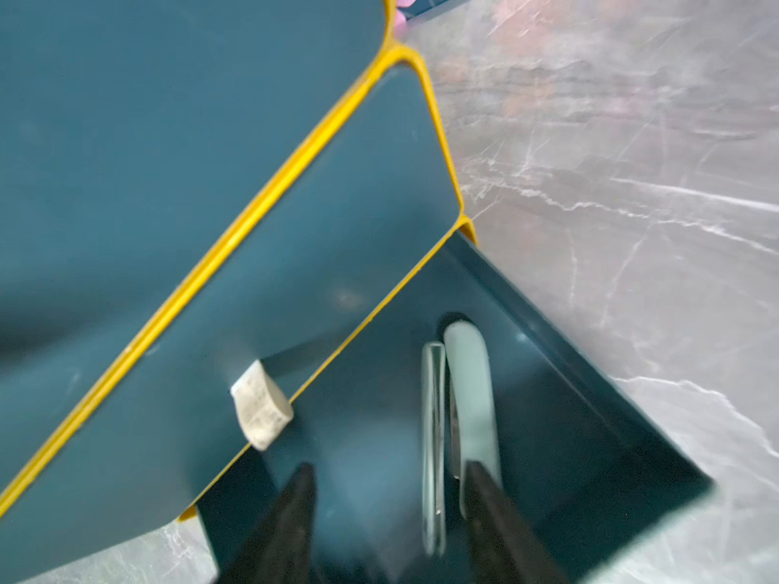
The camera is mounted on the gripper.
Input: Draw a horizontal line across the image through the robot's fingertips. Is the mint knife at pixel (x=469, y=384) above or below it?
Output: above
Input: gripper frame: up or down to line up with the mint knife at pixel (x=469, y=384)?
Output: down
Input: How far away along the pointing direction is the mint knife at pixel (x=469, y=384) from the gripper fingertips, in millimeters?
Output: 76
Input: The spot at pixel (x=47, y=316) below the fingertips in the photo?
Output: no
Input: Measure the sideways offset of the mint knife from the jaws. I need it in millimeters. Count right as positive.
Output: +41
